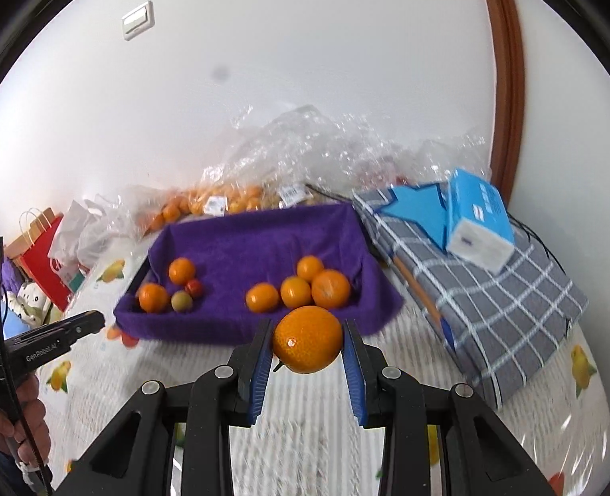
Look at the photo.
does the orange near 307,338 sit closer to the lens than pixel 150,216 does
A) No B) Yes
B
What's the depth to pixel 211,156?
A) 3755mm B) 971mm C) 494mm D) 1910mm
C
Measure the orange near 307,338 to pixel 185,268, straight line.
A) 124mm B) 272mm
B
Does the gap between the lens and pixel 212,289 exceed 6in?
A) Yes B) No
A
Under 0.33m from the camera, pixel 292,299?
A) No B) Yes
B
